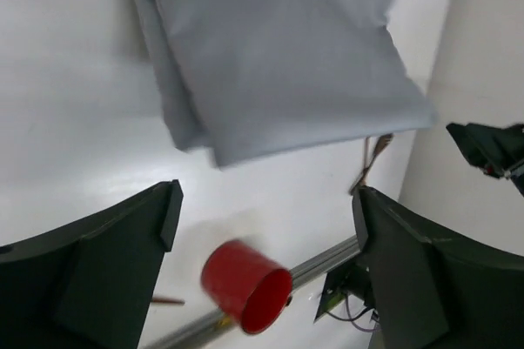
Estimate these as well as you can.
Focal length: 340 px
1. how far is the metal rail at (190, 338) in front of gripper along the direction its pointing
1.6 centimetres more.
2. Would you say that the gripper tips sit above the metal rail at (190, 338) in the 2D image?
Yep.
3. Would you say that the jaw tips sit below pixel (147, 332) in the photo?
Nope.
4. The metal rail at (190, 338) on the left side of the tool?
yep
